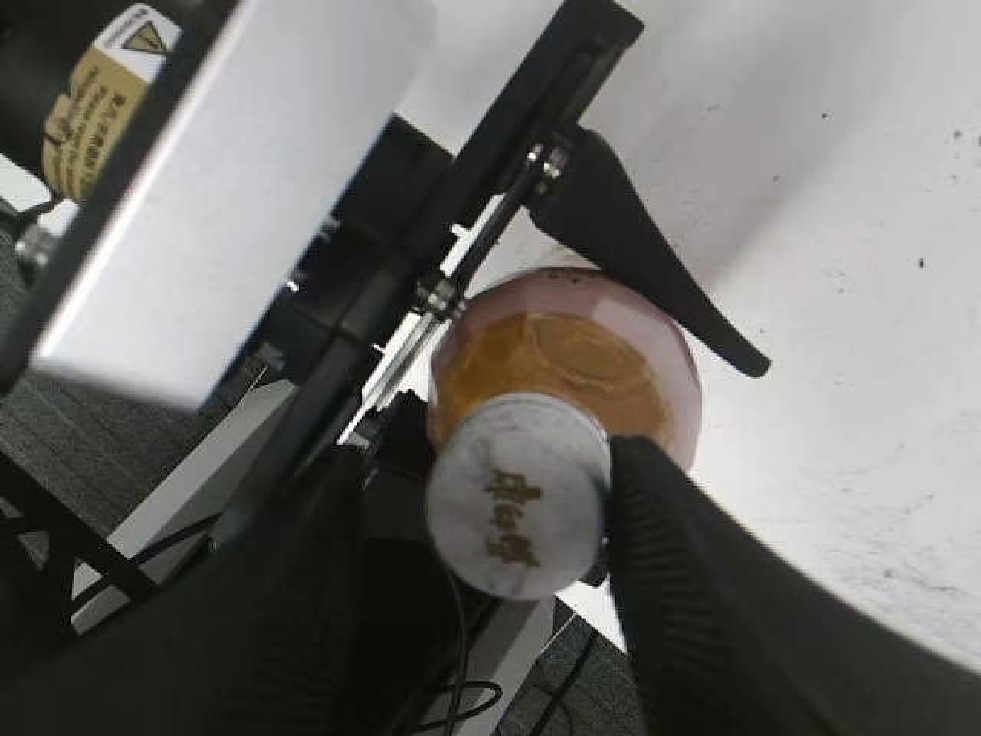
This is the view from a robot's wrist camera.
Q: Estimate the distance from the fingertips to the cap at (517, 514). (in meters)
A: 0.006 meters
